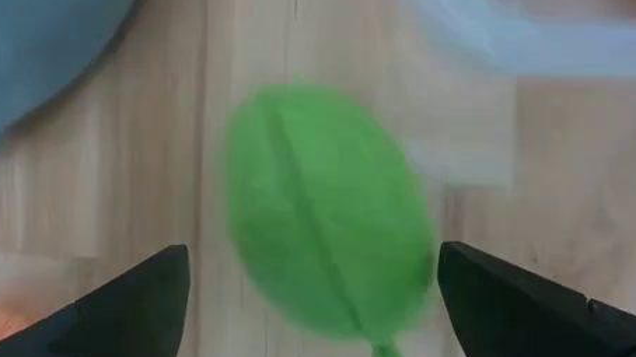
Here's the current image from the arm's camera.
I need to know: is the surface at column 383, row 76 over 6 cm from the camera? Answer yes or no.
Answer:
Yes
The surface at column 115, row 144 is how far from the camera? Round it.
Answer:
Measured from the camera, the surface at column 115, row 144 is 14 cm away.
How distant is the surface at column 294, row 144 from the surface at column 383, row 76? Round it.
Answer:
From the surface at column 383, row 76 to the surface at column 294, row 144 it is 5 cm.
Any idea how far the surface at column 533, row 112 is from the surface at column 143, row 268? Round it.
Answer:
The distance from the surface at column 533, row 112 to the surface at column 143, row 268 is 12 cm.
how far between the surface at column 115, row 144 and the surface at column 262, row 258
Round it.
Answer:
The actual distance between the surface at column 115, row 144 and the surface at column 262, row 258 is close to 7 cm.
In this picture, how far from the camera is the surface at column 533, row 112? Round it.
Answer:
In this image, the depth of the surface at column 533, row 112 is roughly 14 cm.
